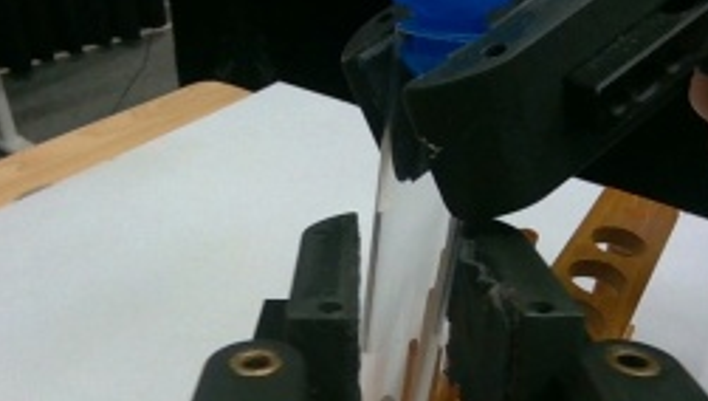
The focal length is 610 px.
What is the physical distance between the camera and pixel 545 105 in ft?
0.252

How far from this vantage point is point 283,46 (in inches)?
52.61

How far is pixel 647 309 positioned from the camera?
352 millimetres

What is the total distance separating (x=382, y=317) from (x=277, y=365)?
0.069 feet

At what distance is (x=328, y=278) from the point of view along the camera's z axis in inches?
3.26

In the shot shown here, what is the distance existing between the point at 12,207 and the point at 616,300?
0.374 m

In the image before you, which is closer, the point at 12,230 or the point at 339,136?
the point at 12,230

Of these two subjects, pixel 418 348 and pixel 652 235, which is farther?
pixel 652 235

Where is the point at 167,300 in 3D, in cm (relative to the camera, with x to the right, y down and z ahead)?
(-10.4, 5.6, 33.7)

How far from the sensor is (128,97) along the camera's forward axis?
2.076 metres

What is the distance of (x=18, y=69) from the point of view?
2.169 meters

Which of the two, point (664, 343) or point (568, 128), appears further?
point (664, 343)

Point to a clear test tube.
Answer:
(401, 289)

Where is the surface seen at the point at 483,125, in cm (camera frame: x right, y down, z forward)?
(1.5, -0.9, 7.3)

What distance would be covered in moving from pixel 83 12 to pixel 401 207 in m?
2.539

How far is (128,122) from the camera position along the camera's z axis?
56.5cm

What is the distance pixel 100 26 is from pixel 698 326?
2468 mm

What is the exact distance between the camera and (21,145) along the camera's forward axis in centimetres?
169.2
